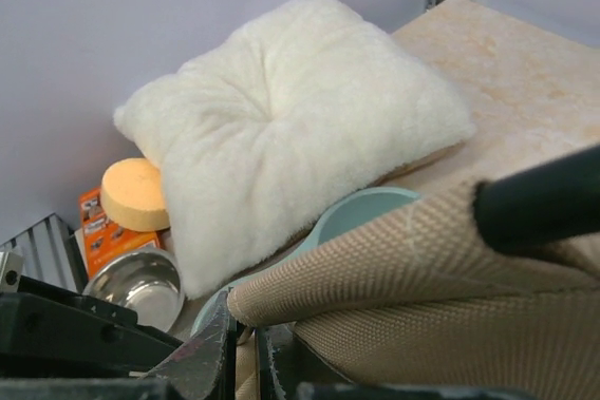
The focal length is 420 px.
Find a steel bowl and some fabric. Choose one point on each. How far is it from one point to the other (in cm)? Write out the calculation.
Steel bowl: pixel (141, 280), depth ≈ 50.3 cm
Fabric: pixel (310, 106), depth ≈ 45.4 cm
Difference across the image ≈ 28.0 cm
Depth difference = 50.3 - 45.4 = 4.9 cm
Total distance = √(difference across the image² + depth difference²) = √(28.0² + 4.9²) = 28.4 cm
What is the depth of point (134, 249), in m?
0.50
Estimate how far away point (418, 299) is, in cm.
7.4
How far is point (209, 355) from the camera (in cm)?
8.9
